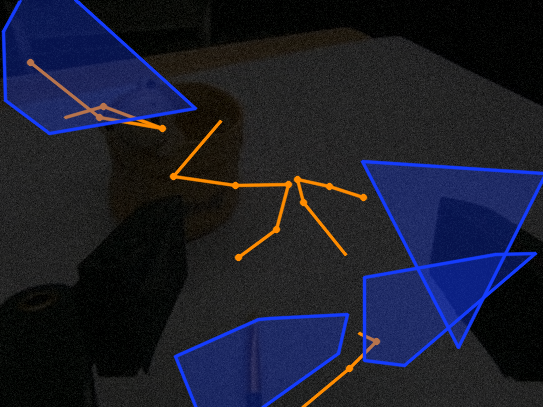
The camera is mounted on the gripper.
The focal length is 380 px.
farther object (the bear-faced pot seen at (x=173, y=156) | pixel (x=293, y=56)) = Pixel (x=293, y=56).
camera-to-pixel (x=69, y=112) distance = 33.1 cm.
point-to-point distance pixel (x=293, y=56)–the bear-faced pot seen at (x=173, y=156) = 34.3 cm.
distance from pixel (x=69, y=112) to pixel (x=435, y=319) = 33.4 cm.
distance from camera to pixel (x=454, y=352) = 21.4 cm.
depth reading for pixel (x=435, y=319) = 22.8 cm.
